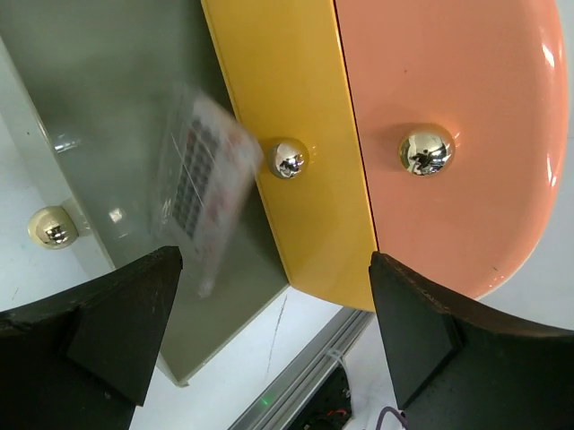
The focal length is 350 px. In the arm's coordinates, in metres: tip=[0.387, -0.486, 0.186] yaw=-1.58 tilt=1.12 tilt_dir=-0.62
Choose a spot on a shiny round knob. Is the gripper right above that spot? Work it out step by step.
Shiny round knob: at (52, 230)
Where the gripper would land: (108, 231)
Gap right in the picture: about -0.053 m
Gap up in the picture: about 0.008 m
Picture right, in the arm's axes = (cos(yaw), sin(yaw)) = (cos(-1.58), sin(-1.58)) = (-0.009, -1.000)
Picture up, in the arm's axes = (-sin(yaw), cos(yaw)) = (1.000, -0.009)
Move = gap right * picture right + gap up * picture up = -0.053 * (-0.009, -1.000) + 0.008 * (1.000, -0.009) = (0.008, 0.053) m
New position = tip + move = (0.387, -0.486) + (0.008, 0.053) = (0.395, -0.433) m
Distance to move = sqrt(0.008^2 + 0.053^2) = 0.054 m
Lined up (within 0.02 m)? 0.054 >= 0.02, so no
